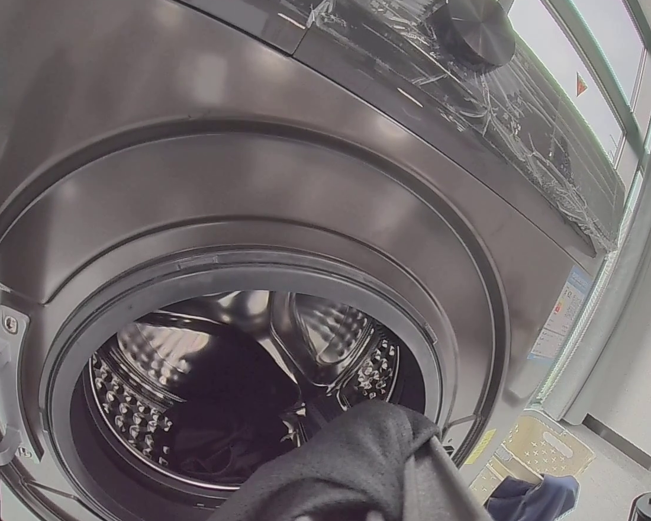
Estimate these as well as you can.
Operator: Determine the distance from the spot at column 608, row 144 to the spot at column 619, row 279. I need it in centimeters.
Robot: 86.5 cm.
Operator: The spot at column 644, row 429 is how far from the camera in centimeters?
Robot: 114.0 cm.
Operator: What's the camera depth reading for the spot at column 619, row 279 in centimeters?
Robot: 134.7 cm.
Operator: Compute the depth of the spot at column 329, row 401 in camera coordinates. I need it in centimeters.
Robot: 54.0 cm.
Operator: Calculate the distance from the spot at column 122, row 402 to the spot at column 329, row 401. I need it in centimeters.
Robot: 34.2 cm.
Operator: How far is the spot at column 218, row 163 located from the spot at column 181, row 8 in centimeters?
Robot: 7.9 cm.
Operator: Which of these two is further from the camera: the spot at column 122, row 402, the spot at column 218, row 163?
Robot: The spot at column 122, row 402.
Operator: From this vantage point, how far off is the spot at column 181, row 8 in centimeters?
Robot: 11.6 cm.
